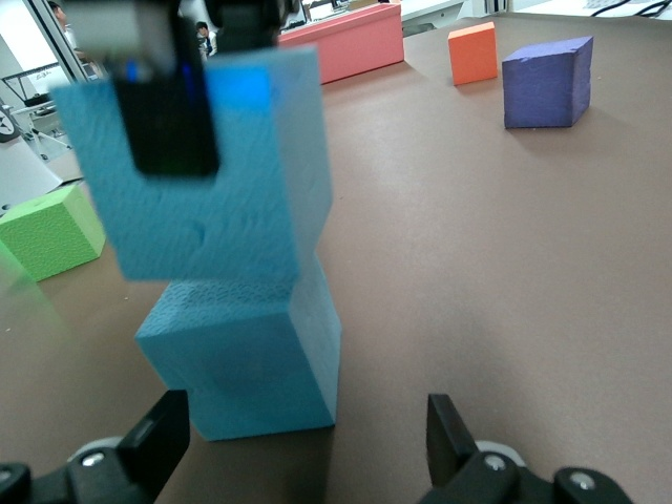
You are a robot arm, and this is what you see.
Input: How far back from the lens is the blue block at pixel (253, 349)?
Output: 0.146m
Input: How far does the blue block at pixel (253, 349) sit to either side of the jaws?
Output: left by 0.020m
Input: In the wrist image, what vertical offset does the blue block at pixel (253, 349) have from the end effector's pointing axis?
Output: up by 0.027m
